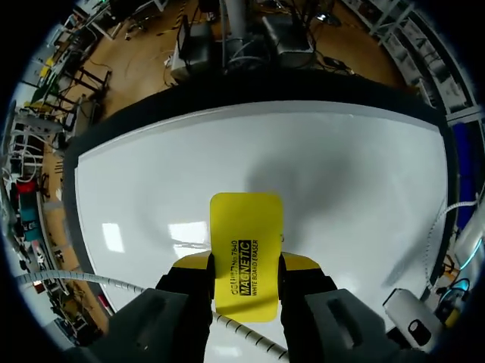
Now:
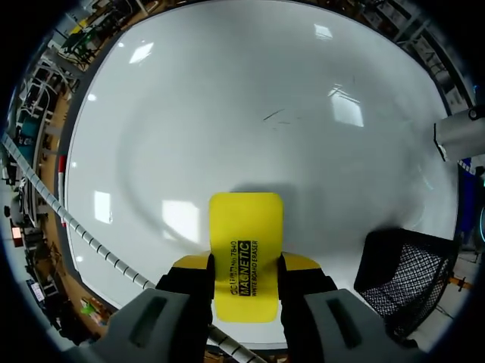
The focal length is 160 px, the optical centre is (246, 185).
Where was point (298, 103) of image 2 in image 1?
hidden
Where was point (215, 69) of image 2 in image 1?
hidden
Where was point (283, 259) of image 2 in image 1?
on the gripper
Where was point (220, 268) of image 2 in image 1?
moved
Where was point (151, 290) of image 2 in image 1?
on the gripper
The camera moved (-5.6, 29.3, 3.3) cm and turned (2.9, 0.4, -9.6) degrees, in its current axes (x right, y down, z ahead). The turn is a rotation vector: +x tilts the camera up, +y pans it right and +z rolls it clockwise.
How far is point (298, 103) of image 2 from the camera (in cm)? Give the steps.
Same point in image 1: hidden, so can't triangulate
Depth ≈ 13.2 cm
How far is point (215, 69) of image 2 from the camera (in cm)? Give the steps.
Same point in image 1: hidden, so can't triangulate
Depth ≈ 13.7 cm
